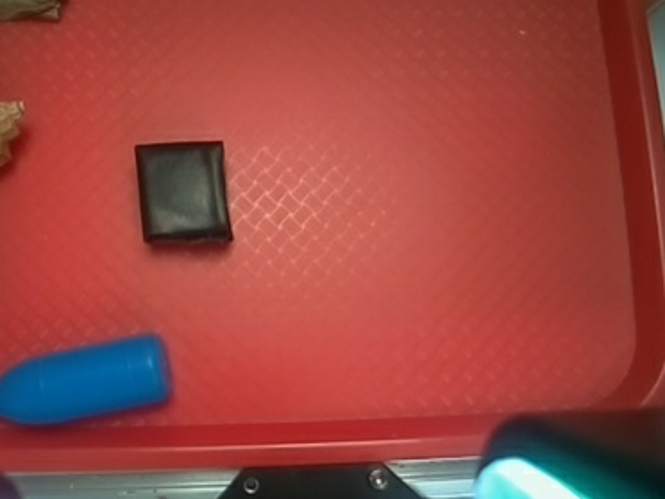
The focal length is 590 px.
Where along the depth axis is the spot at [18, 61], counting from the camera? About 0.301 metres.
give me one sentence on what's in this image A red textured tray seen from above, holding a small black square item, a blue bottle-shaped object and some crinkled tan pieces at the left edge.
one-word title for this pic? Tray
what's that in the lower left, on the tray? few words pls a blue bottle-shaped object
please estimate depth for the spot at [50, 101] It's roughly 0.299 metres from the lens.
